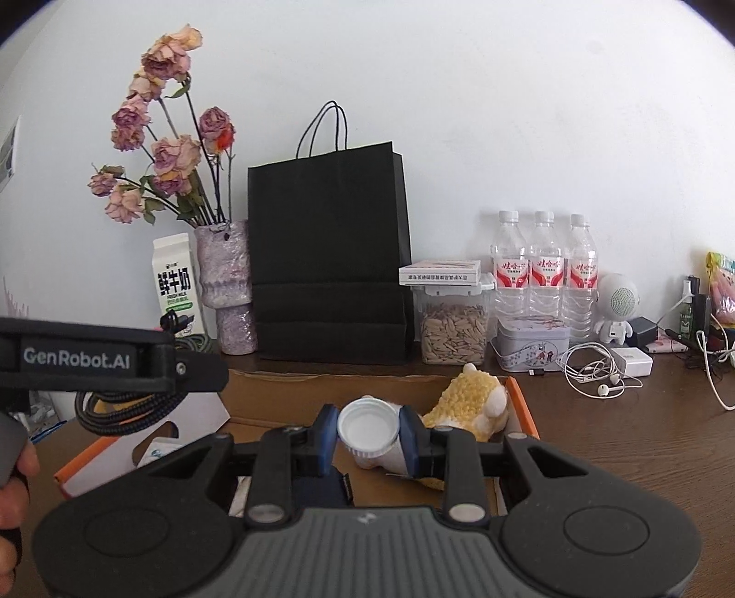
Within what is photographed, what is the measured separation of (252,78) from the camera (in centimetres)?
52.2

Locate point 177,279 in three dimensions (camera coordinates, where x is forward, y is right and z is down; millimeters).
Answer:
(516, -328, -89)

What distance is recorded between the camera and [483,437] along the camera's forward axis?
242mm

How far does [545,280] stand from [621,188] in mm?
243

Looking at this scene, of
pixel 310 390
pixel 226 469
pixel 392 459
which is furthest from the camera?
pixel 310 390

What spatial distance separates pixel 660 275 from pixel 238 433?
2.411 feet

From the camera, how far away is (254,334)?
597mm

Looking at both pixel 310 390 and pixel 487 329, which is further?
pixel 487 329

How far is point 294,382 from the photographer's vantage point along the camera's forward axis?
33.5 centimetres

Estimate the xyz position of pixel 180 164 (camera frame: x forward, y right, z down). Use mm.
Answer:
(414, -285, -253)

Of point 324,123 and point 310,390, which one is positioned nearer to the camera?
point 310,390

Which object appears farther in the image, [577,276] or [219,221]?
[219,221]

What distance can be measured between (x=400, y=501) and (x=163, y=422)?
23.1 cm

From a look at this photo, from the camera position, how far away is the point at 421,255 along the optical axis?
57.1cm

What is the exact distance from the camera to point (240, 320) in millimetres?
580

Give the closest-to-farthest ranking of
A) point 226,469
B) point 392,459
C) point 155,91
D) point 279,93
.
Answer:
point 226,469, point 392,459, point 155,91, point 279,93

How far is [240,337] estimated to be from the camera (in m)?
0.588

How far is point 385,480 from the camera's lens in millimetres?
271

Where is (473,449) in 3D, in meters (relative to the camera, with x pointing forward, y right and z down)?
(0.083, 0.028, 0.031)

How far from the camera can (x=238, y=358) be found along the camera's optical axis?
1.914 ft

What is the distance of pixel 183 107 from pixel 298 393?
71.1cm

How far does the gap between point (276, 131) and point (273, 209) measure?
197 mm

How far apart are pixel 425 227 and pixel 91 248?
0.978 meters
